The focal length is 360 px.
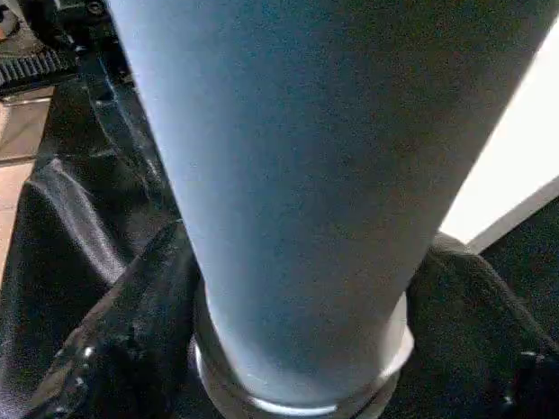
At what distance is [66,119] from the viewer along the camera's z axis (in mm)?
234

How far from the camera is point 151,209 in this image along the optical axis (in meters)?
0.18

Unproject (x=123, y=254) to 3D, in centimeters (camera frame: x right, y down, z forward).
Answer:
(-7.3, 2.1, 16.5)

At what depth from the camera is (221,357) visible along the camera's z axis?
8.7cm

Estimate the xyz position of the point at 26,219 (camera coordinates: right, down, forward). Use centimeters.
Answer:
(-13.0, 0.5, 18.0)

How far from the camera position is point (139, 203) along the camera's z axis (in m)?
0.18

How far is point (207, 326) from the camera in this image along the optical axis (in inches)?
3.35

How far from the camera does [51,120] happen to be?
9.24 inches

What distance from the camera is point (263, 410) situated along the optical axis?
0.298 ft

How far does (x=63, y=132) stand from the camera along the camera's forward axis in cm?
22.6

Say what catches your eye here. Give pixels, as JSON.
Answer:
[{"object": "leg", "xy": [302, 173]}]
